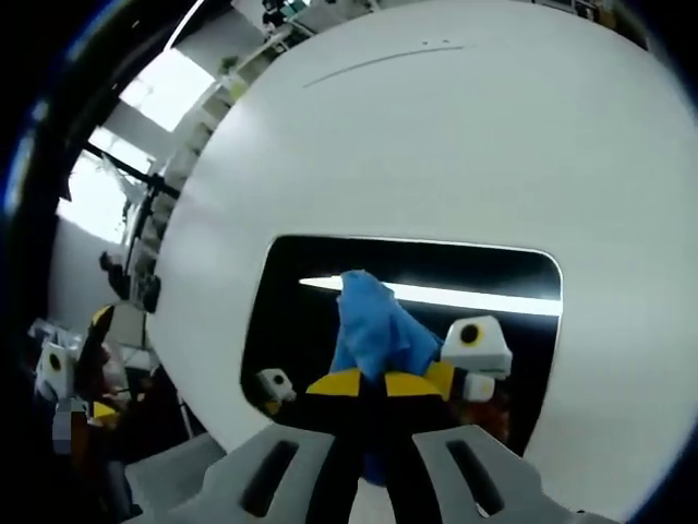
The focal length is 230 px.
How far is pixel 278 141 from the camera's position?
0.920 feet

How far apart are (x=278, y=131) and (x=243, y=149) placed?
101 millimetres

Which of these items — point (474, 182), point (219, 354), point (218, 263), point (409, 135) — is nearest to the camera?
point (474, 182)

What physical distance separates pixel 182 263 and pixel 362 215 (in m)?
0.369

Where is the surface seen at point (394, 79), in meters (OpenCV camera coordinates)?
(0.041, -0.237, 0.217)

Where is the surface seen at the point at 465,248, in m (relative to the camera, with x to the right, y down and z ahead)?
(0.061, -0.011, 0.128)

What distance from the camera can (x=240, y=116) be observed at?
0.467 meters

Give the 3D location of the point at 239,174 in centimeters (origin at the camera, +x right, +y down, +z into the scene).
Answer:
(-19.6, -14.8, 30.8)

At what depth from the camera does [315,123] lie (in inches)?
9.84

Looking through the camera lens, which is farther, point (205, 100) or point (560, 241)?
point (205, 100)

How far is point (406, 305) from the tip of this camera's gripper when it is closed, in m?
0.036

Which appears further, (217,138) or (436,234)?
(217,138)

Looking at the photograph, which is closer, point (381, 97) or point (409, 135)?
point (409, 135)

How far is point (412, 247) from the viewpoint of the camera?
143 mm

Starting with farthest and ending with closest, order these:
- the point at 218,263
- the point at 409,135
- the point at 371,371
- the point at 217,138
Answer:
the point at 217,138 → the point at 218,263 → the point at 409,135 → the point at 371,371

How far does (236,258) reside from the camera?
23.6 centimetres

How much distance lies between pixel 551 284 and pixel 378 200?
0.436 feet

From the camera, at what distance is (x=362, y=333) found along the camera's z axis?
105 millimetres

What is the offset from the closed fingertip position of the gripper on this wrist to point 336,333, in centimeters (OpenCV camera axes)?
(-2.8, -1.1, 2.1)

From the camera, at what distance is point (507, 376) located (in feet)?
0.311

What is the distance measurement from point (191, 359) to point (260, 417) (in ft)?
0.552

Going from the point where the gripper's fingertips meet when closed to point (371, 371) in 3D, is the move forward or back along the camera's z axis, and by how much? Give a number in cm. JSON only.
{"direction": "back", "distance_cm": 3.0}

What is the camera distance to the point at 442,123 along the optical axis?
6.52 inches

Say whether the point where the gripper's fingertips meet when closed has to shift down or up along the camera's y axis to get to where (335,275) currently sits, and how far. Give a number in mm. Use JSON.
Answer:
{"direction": "up", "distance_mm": 49}

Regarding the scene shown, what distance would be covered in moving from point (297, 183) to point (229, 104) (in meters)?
4.799

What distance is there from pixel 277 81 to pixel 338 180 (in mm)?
537

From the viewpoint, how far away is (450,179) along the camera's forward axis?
0.148 meters
